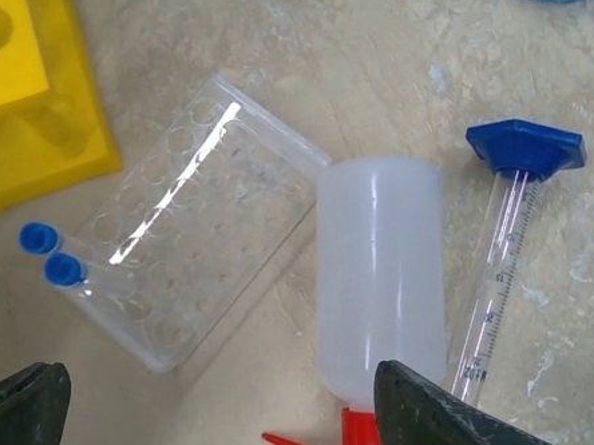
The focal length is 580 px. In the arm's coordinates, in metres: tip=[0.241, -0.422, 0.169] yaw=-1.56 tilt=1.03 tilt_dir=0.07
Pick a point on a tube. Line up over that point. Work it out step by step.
Tube: pixel (499, 266)
Spot straight below the gripper: (257, 380)
Gap right in the picture: about 0.116 m
Gap up in the picture: about 0.053 m
Picture right, in the arm's axes = (cos(yaw), sin(yaw)) = (cos(-1.56), sin(-1.56)) = (0.011, -1.000)
Picture up, in the arm's axes = (-sin(yaw), cos(yaw)) = (1.000, 0.011)
Move = gap right * picture right + gap up * picture up = 0.116 * (0.011, -1.000) + 0.053 * (1.000, 0.011) = (0.054, -0.115) m
New position = tip + move = (0.241, -0.422) + (0.054, -0.115) = (0.295, -0.537) m
Length of the move = sqrt(0.054^2 + (-0.115)^2) = 0.127 m
Lined up to begin with (within 0.02 m)? 0.127 >= 0.02, so no
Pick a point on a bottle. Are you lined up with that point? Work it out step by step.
Bottle: pixel (379, 273)
Spot straight below the gripper: (257, 380)
Gap right in the picture: about 0.056 m
Gap up in the picture: about 0.045 m
Picture right, in the arm's axes = (cos(yaw), sin(yaw)) = (cos(-1.56), sin(-1.56)) = (0.011, -1.000)
Picture up, in the arm's axes = (-sin(yaw), cos(yaw)) = (1.000, 0.011)
Move = gap right * picture right + gap up * picture up = 0.056 * (0.011, -1.000) + 0.045 * (1.000, 0.011) = (0.046, -0.056) m
New position = tip + move = (0.241, -0.422) + (0.046, -0.056) = (0.287, -0.478) m
Length of the move = sqrt(0.046^2 + (-0.056)^2) = 0.072 m
Lined up (within 0.02 m)? 0.072 >= 0.02, so no
